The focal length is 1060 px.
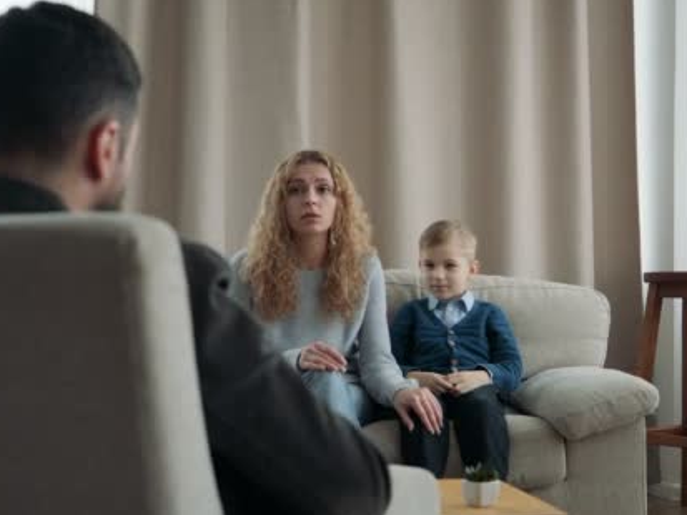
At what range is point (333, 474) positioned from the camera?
0.95 metres

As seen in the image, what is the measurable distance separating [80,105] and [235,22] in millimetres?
2913

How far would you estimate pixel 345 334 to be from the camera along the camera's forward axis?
307cm

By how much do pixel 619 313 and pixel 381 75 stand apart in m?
1.34

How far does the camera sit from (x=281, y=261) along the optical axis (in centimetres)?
305

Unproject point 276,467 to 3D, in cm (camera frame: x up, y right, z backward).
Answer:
(-19, -6, -94)

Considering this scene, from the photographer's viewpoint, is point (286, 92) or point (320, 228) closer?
point (320, 228)

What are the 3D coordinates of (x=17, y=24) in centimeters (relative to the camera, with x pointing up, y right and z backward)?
(23, -32, -102)

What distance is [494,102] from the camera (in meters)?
4.11

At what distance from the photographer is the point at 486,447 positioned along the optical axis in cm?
280

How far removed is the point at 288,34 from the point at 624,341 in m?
1.79

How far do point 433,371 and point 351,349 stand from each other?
28 centimetres

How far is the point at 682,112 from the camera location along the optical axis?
13.7 ft

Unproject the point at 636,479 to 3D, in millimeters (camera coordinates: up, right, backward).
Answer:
(-629, 829, -3006)

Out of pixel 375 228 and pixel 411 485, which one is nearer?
pixel 411 485

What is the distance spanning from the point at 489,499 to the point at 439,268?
120 cm

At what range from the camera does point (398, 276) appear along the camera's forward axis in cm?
349

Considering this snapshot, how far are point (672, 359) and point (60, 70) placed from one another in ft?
11.8

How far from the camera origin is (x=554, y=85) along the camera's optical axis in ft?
13.8

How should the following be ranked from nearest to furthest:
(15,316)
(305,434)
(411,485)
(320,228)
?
(15,316), (305,434), (411,485), (320,228)

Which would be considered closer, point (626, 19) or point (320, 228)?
point (320, 228)

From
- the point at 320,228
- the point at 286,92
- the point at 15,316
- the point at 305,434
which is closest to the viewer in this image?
the point at 15,316

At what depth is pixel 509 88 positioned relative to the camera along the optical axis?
13.4 feet
